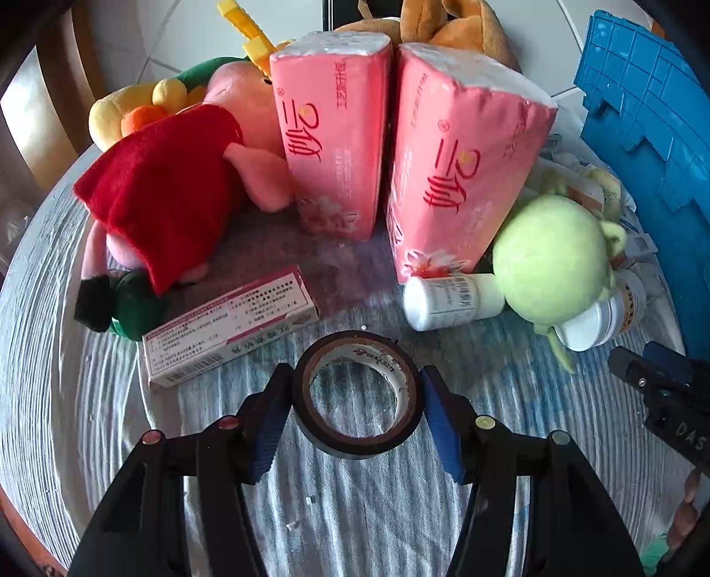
Need the closer of the surface at (518, 344) and the surface at (535, 417) to the camera. surface at (535, 417)
Estimate the true distance between the tape near (358, 395) and the surface at (258, 283). Answer in centimeters. Leave out the unit. 7.8
What's the depth of the tape near (358, 395) in this frame? Answer in centimeters. Leave out the unit. 13.2
Is the surface at (451, 90) farther from the camera than the surface at (561, 314), or is it the other way around? surface at (561, 314)
Determine the distance from the surface at (518, 344) to the surface at (513, 365). Answer in centimeters. Leave out the unit. 1.5
